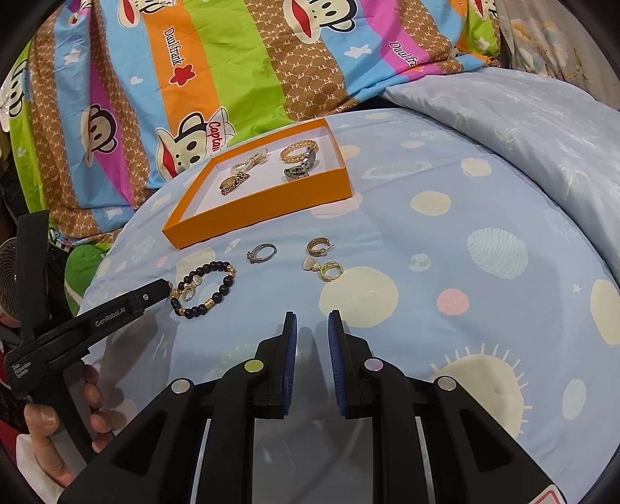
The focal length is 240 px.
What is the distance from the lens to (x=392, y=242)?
16.4 cm

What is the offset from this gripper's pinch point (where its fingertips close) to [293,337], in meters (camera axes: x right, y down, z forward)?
(-0.009, -0.003, -0.027)

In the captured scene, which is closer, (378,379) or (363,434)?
(378,379)

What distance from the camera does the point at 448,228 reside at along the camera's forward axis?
0.156m

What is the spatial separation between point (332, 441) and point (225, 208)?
8.19 inches

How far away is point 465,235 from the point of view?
14.7 cm

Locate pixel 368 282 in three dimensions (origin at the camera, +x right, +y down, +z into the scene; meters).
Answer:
(0.036, 0.013, 0.149)

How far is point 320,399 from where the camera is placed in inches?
4.36

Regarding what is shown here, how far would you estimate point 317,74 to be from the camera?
1.399ft

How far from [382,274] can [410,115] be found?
1.154 ft

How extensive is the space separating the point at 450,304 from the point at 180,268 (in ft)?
0.798

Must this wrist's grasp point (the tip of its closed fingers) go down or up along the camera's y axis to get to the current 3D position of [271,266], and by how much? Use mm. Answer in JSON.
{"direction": "up", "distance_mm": 32}

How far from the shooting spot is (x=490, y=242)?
136mm

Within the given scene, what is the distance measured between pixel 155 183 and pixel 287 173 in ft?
1.488

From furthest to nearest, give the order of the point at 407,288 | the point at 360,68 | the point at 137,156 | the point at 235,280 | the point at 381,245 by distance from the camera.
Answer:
1. the point at 137,156
2. the point at 360,68
3. the point at 235,280
4. the point at 381,245
5. the point at 407,288

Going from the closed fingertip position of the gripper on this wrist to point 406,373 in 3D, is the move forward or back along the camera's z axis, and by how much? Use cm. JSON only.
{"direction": "back", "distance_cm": 2.4}

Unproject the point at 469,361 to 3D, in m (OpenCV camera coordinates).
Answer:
(0.081, 0.052, 0.096)

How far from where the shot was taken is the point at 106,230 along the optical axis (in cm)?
49.9

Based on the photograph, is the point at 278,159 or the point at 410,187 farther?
the point at 278,159

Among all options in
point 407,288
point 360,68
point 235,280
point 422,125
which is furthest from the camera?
point 360,68

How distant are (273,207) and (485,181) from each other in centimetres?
20.8

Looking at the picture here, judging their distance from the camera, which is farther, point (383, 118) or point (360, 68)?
point (360, 68)

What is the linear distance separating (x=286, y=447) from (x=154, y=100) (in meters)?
0.691

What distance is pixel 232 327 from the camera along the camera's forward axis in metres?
0.159

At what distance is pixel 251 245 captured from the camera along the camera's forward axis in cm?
21.1

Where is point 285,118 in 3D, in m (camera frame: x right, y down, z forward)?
(-0.055, -0.304, 0.445)

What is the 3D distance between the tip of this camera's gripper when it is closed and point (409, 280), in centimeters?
6.5
